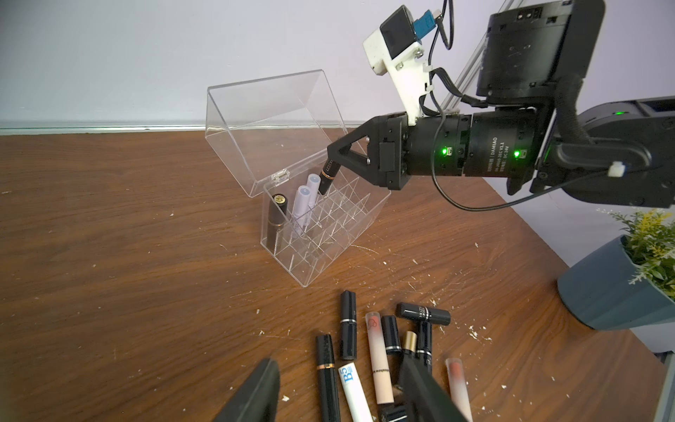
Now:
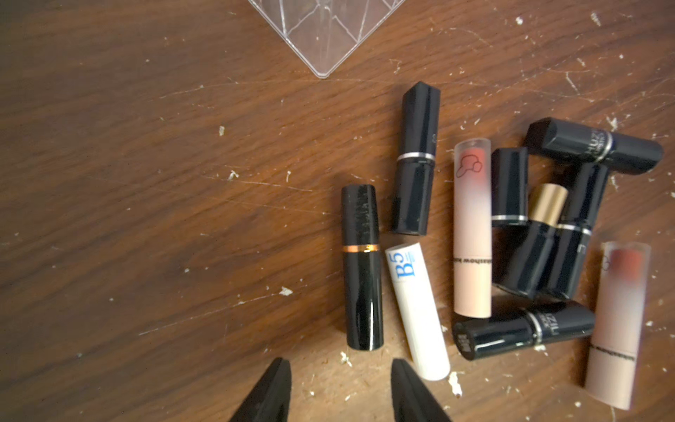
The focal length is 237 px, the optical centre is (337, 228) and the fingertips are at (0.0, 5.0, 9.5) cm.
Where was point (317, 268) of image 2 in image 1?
[302, 382]
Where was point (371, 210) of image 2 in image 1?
[330, 346]
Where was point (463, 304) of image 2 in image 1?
[379, 396]
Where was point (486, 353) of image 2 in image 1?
out of view
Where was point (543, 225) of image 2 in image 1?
[409, 351]
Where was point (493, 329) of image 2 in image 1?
[396, 409]
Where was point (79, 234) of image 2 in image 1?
[175, 368]
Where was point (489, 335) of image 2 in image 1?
[394, 413]
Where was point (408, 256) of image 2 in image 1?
[349, 369]
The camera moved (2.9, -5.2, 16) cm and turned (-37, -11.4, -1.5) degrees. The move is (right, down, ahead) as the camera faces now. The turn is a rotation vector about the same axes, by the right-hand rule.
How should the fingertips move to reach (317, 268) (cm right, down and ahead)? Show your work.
Same point in image 1: (302, 382)
Lens distortion: small, but non-square pixels can throw off triangulation
Estimated depth: about 13.7 cm
Right of the camera: about -1.2 cm
Down from the camera: about 2.1 cm
Offset = (right, down, depth) - fingertips = (-1.2, 2.1, 13.7) - (0.0, 5.0, 9.5) = (-1.2, -2.9, 4.2) cm
Between the fingers? no
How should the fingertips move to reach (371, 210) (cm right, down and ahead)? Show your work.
Same point in image 1: (330, 346)
Lens distortion: small, but non-square pixels can throw off triangulation
Estimated depth: about 12.2 cm
Right of the camera = (x - centre x) * depth / focal length = (371 - 337) * 12.2 / 237 = 1.8 cm
Down from the camera = (y - centre y) * depth / focal length = (210 - 228) * 12.2 / 237 = -0.9 cm
Offset = (right, down, depth) - fingertips = (1.8, -0.9, 12.2) - (0.0, 5.0, 9.5) = (1.8, -5.9, 2.7) cm
Between the fingers? no
